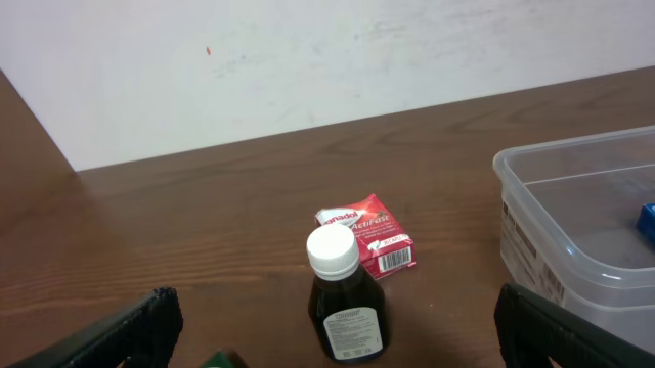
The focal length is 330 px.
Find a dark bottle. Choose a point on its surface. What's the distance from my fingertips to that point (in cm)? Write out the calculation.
Where the fingertips would meet: pixel (326, 302), depth ≈ 9.5 cm
Dark bottle: pixel (346, 300), depth ≈ 20.6 cm
Ahead = object depth − fingertip depth = 20.6 − 9.5 = 11.1 cm
Right of the fingertips ≈ 1.1 cm
Down from the fingertips ≈ 3.8 cm
Straight-line distance = √(ahead² + right² + down²) = √(11.1² + 1.1² + 3.8²) = 11.8 cm
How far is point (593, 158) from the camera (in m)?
0.253
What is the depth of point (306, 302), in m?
0.298
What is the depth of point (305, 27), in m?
0.522
